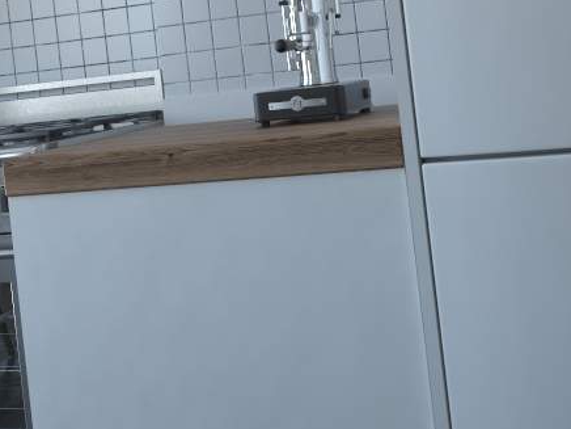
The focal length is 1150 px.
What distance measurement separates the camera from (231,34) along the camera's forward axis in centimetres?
276

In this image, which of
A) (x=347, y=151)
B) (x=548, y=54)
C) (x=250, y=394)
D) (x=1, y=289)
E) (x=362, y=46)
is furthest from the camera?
(x=362, y=46)

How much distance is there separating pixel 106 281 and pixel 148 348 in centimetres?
15

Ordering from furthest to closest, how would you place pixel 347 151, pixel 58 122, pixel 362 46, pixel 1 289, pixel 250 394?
pixel 58 122
pixel 362 46
pixel 1 289
pixel 250 394
pixel 347 151

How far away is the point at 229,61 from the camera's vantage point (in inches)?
109

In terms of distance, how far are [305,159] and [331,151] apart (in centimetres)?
5

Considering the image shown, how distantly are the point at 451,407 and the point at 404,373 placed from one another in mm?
93

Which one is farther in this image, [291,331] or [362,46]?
[362,46]

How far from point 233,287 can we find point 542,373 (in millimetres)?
545

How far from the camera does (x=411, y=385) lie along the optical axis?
2037 millimetres

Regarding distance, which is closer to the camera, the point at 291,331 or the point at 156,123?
the point at 291,331

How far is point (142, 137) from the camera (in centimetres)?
246

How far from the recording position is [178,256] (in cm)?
213

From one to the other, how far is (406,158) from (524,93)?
226 mm

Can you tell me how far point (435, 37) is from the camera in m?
1.92

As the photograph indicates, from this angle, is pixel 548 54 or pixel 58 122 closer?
pixel 548 54

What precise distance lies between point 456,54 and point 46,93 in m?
1.51

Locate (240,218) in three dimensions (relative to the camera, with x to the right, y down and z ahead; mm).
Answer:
(-81, 6, 2084)

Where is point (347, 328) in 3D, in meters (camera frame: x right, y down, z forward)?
(0.11, 0.19, 2.06)

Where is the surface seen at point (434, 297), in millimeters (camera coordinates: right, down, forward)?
(248, 135, 2001)

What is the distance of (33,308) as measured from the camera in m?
2.24

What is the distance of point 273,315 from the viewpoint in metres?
2.09

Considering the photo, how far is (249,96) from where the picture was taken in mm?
2767
